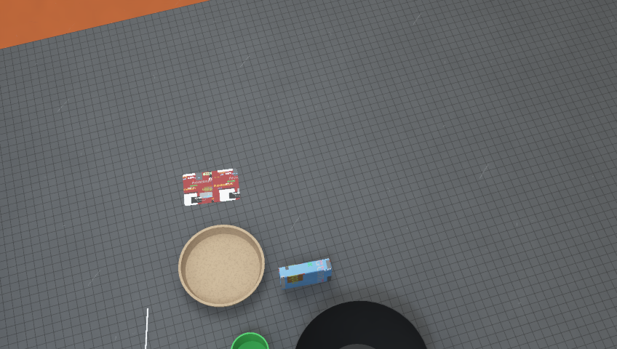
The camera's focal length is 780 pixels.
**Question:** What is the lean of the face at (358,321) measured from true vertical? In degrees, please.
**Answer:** 31

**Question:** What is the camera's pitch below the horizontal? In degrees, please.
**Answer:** 64

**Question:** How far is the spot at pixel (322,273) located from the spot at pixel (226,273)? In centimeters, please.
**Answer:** 15

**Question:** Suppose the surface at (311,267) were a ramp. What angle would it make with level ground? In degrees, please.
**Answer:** 0

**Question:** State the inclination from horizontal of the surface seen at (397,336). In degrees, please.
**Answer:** 60

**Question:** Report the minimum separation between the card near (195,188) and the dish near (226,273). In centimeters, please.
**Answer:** 5

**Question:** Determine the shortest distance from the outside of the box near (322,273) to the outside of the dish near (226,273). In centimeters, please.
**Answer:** 2

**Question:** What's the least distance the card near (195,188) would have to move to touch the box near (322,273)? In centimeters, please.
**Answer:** 15

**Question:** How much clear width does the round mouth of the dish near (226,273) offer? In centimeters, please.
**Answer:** 12

